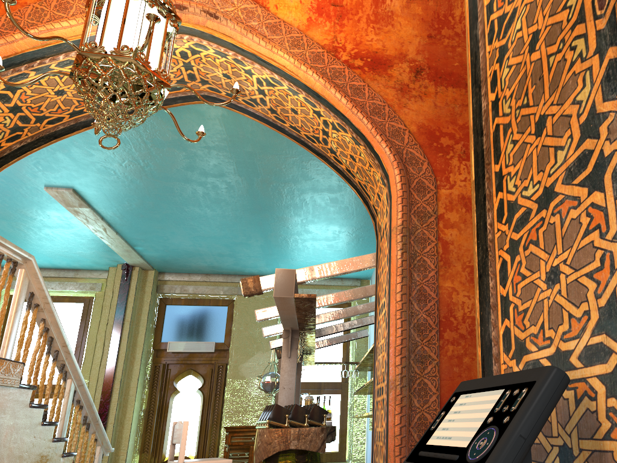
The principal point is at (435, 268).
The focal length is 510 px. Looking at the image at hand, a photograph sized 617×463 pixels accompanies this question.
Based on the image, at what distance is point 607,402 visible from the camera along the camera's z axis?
0.92m

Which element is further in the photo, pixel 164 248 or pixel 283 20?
pixel 164 248

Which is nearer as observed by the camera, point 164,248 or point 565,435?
point 565,435

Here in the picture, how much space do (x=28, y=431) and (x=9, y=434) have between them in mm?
350

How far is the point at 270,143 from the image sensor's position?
238 inches

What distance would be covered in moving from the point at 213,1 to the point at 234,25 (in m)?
0.24

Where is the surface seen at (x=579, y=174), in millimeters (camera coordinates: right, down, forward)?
(305, -196, 1075)

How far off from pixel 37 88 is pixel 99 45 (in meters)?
2.04

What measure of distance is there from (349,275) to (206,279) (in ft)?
9.94

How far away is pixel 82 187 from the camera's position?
698 centimetres

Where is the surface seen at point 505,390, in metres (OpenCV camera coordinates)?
(0.16, 0.26, 1.11)

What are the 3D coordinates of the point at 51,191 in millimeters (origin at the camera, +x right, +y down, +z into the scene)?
(-5206, -1047, 6993)

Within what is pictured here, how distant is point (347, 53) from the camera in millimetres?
4325

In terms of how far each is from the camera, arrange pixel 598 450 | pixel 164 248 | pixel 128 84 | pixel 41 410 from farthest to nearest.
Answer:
pixel 164 248
pixel 41 410
pixel 128 84
pixel 598 450

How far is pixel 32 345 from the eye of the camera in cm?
1014

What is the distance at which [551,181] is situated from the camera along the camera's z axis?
1.21 meters

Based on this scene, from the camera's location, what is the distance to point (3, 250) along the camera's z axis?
16.9 ft

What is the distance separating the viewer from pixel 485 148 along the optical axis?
172 cm

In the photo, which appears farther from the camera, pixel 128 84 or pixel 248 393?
pixel 248 393

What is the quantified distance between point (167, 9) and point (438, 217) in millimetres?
2237

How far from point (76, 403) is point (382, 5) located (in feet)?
21.5

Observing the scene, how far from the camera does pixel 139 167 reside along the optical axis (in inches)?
256

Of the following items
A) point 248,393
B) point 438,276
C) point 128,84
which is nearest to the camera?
point 128,84
